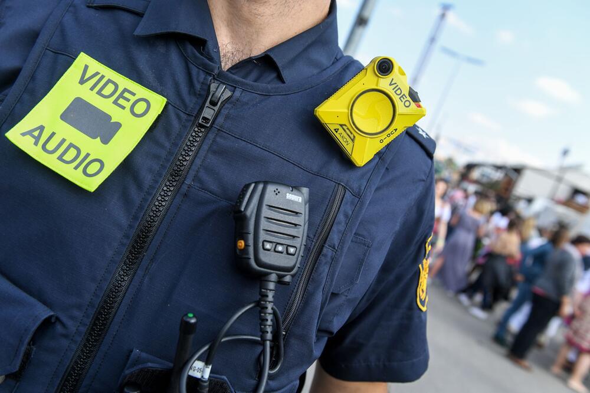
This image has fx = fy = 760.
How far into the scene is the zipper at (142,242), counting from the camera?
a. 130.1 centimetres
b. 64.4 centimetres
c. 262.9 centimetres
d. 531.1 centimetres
b. 64.4 centimetres
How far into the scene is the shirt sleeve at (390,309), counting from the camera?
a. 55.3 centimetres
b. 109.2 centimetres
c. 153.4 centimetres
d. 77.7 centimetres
d. 77.7 centimetres
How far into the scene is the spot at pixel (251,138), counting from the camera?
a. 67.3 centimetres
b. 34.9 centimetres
a. 67.3 centimetres
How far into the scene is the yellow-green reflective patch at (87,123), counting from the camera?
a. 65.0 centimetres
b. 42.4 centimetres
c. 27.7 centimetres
a. 65.0 centimetres
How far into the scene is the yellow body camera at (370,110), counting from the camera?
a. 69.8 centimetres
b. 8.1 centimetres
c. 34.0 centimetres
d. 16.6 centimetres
a. 69.8 centimetres
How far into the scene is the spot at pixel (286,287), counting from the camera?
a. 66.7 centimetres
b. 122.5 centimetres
a. 66.7 centimetres
